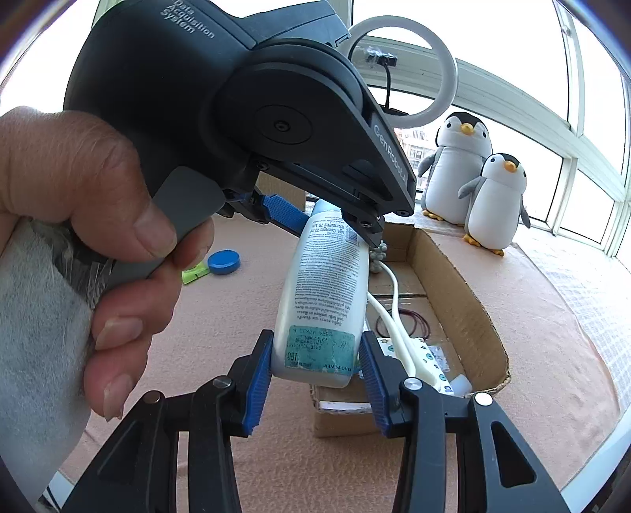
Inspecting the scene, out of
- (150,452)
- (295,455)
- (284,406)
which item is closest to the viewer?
(150,452)

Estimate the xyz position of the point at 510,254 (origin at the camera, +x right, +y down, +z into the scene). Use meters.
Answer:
(0.438, -0.044, 0.419)

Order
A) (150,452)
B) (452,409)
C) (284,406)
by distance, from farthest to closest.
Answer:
(284,406) > (452,409) > (150,452)

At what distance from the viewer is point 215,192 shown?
70mm

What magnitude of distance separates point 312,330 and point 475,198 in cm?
48.0

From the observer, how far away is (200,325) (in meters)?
0.253

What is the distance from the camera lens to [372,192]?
9.7 centimetres

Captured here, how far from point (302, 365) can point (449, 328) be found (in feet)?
0.701

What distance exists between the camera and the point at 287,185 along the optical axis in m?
0.491

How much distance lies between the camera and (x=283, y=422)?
0.173m

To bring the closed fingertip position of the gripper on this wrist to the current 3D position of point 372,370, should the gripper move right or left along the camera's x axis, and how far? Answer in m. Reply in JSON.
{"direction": "right", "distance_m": 0.021}

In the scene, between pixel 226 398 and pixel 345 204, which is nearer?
pixel 226 398

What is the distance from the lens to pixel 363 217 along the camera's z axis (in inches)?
4.76

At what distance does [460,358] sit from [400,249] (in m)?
0.186

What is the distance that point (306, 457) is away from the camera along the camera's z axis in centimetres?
14.9

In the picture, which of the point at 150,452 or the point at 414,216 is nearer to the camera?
the point at 150,452

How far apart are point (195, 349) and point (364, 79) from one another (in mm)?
623

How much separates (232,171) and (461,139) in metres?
0.569

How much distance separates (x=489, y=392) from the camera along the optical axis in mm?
128

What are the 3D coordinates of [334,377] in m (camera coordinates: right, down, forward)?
(0.008, 0.045, 0.100)

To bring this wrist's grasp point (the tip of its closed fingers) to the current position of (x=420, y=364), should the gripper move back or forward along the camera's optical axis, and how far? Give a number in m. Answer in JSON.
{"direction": "forward", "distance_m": 0.034}

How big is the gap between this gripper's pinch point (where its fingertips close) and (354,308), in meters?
0.029

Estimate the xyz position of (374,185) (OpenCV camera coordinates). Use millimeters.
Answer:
(24, -37, 96)

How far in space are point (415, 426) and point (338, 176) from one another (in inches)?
3.43

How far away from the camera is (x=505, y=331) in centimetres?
24.8

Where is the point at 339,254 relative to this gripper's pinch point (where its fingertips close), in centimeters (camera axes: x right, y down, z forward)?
(1.1, -4.7, 0.1)
